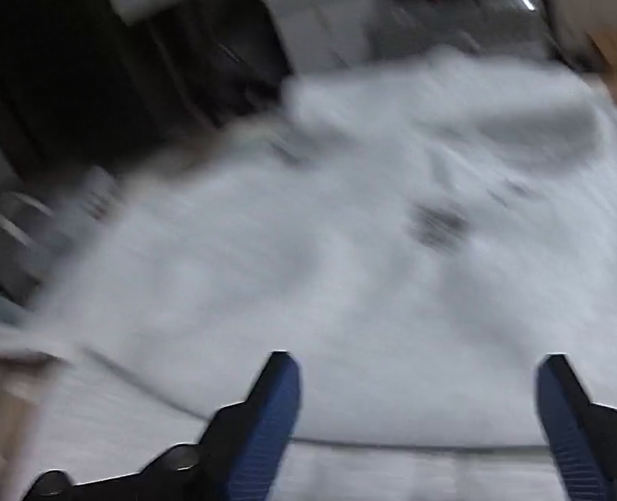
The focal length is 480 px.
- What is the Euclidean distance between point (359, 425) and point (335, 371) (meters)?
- 0.038 m
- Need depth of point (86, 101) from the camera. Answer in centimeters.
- 175.0 cm
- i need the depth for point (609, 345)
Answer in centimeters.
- 18.8 cm
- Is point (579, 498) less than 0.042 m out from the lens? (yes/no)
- No
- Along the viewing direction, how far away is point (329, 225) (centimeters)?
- 34.1 cm
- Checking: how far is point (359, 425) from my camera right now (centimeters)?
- 22.8 cm
